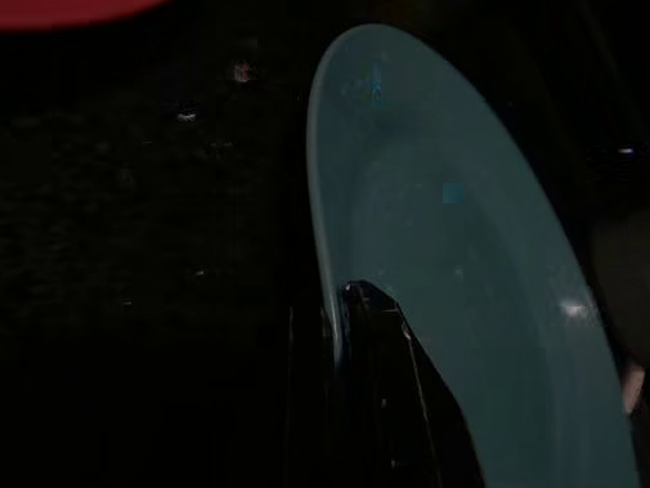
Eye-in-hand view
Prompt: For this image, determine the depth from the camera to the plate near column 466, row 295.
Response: 0.191 metres

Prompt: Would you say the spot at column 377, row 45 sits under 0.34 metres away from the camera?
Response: yep

